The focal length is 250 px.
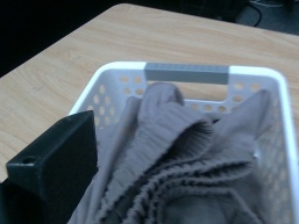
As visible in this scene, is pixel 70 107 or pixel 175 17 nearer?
pixel 70 107

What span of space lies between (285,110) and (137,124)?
0.108 m

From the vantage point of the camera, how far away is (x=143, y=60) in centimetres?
38.5

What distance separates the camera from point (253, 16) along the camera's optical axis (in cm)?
156.1

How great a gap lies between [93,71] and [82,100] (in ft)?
0.558

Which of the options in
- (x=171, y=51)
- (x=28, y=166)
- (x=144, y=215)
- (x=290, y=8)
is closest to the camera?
(x=28, y=166)

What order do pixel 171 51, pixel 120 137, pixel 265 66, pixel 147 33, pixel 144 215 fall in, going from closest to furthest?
pixel 144 215 < pixel 120 137 < pixel 265 66 < pixel 171 51 < pixel 147 33

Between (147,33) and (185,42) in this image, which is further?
(147,33)

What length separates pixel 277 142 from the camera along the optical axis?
181 mm

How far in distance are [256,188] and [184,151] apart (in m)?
0.060

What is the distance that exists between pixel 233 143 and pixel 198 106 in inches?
2.88

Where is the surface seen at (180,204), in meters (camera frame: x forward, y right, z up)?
(0.160, 0.020, -0.059)

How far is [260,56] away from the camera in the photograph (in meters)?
0.346

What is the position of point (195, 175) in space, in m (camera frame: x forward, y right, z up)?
(0.156, 0.029, -0.040)

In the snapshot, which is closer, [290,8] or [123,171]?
[123,171]

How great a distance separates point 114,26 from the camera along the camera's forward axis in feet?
1.575

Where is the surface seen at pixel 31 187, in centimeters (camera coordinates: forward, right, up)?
(6.5, -2.9, -1.9)

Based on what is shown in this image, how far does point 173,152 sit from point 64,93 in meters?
0.244

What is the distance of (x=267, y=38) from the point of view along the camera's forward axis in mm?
373

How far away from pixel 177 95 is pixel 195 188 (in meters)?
0.065

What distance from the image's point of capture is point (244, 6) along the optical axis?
1.661 meters

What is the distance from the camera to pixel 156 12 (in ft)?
1.620

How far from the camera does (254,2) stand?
5.520ft
